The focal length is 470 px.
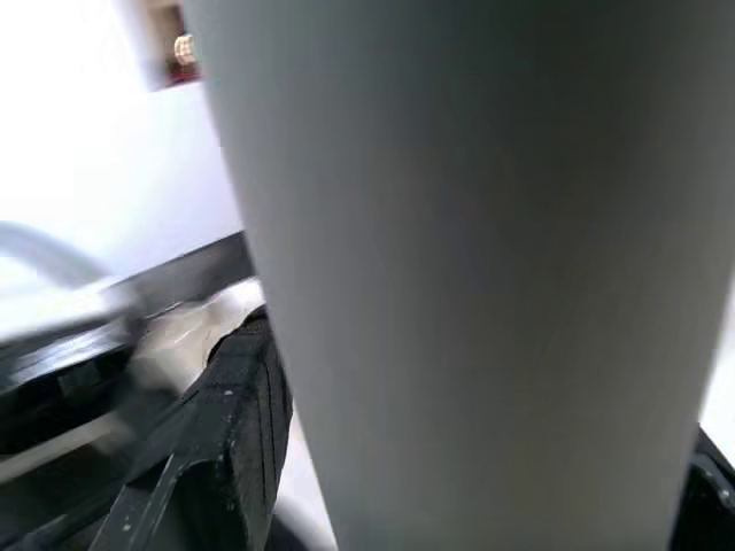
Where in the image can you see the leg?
(459, 263)

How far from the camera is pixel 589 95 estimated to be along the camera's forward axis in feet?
0.12

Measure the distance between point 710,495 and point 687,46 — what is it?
5.4 centimetres

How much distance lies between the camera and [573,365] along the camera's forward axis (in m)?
0.05

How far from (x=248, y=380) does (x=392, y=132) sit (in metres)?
0.04

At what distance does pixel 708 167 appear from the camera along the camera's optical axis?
41 mm

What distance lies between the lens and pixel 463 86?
37 mm

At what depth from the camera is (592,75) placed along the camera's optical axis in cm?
3.6

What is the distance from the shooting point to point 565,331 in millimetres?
46

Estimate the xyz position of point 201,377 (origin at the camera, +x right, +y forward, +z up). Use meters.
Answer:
(-0.026, 0.072, -0.016)

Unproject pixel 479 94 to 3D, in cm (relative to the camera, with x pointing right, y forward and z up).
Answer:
(0.9, 3.7, 1.4)

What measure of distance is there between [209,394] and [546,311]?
1.88 inches

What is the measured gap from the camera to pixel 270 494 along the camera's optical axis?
0.240 ft

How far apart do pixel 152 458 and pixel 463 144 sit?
54mm

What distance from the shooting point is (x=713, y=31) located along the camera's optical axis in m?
0.04
